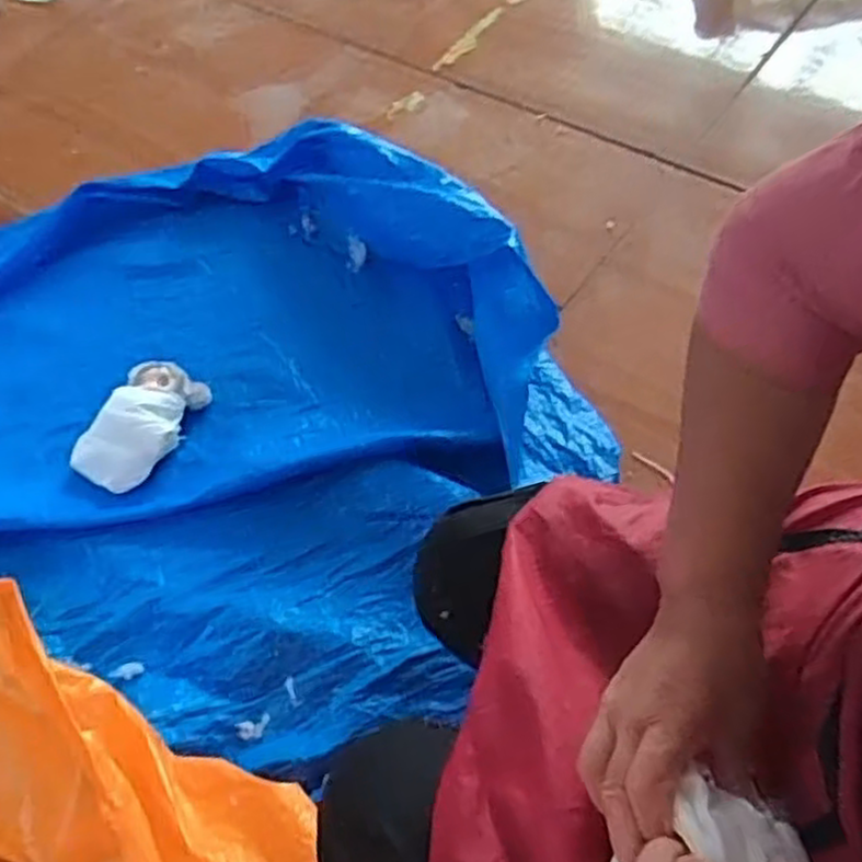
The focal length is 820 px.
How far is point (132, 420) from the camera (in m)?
1.034
